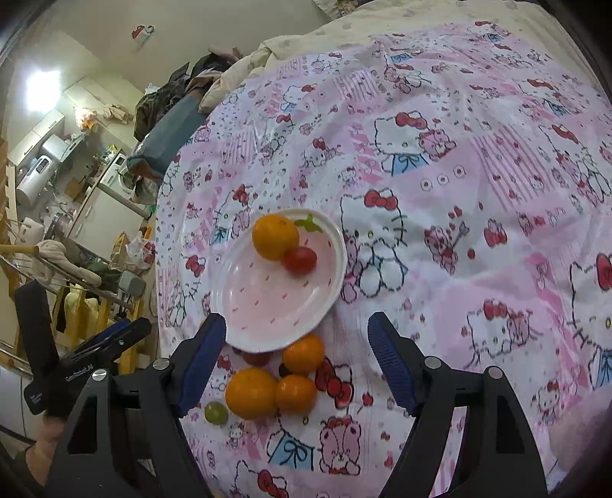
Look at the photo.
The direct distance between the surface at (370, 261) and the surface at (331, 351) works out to 101 millimeters.
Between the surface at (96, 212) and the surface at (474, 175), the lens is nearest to the surface at (474, 175).
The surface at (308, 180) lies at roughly 356 millimeters from the camera.
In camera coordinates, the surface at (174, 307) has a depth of 367 millimeters.
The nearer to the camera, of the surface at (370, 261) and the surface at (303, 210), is the surface at (370, 261).
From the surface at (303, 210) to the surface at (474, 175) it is 224 millimeters.
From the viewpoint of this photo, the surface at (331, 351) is 225 millimeters away.
